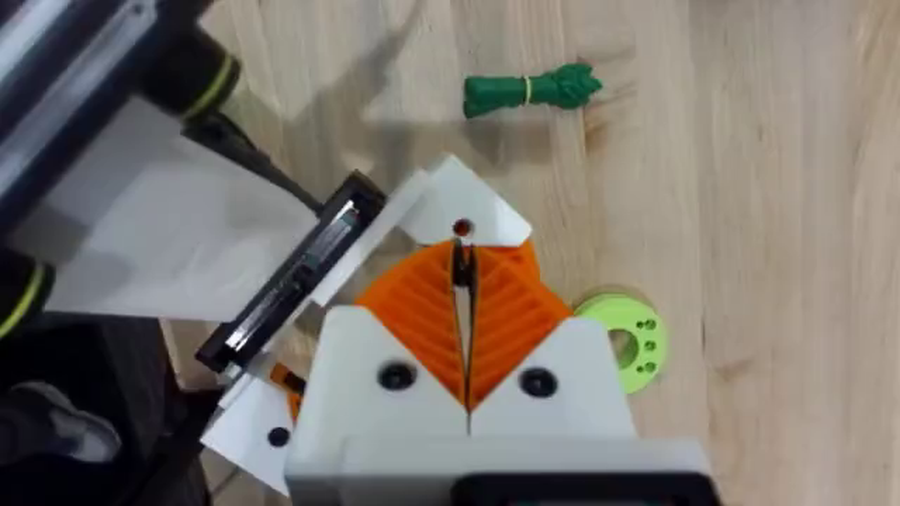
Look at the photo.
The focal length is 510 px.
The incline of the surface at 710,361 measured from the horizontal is 0°.
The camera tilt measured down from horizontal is 76°.
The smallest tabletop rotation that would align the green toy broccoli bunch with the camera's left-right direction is 8°.
